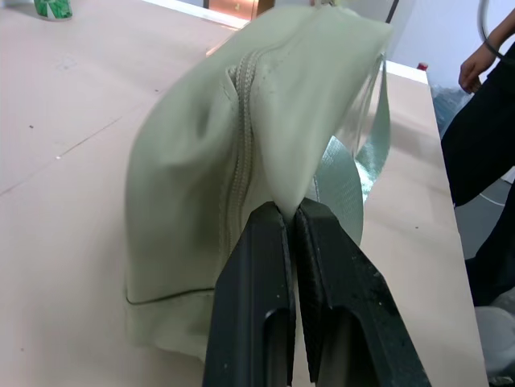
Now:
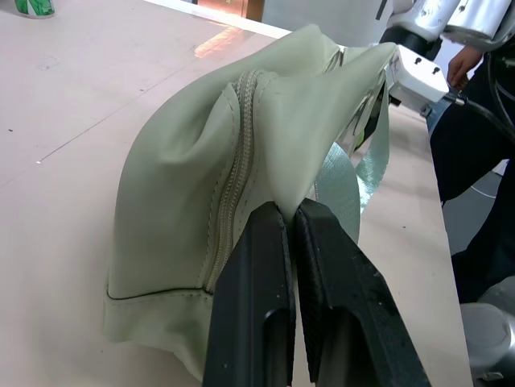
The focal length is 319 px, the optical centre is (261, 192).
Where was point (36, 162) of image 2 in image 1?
[56, 157]
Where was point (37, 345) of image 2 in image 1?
[58, 333]
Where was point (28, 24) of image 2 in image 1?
[47, 26]
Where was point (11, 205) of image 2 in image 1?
[32, 198]
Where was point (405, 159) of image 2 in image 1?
[417, 162]
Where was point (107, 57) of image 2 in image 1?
[122, 59]
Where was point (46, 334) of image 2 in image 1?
[66, 324]
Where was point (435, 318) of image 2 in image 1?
[449, 318]
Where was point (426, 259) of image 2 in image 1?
[438, 260]
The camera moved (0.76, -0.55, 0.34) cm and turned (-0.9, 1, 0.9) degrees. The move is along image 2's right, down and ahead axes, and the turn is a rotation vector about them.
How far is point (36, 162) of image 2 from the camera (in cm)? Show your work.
Match in image 1: (56, 157)
Lens distortion: too large to triangulate
Depth ≈ 27.9 cm
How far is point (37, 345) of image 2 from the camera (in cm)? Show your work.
Match in image 1: (58, 333)
Lens distortion: too large to triangulate
Depth ≈ 17.5 cm
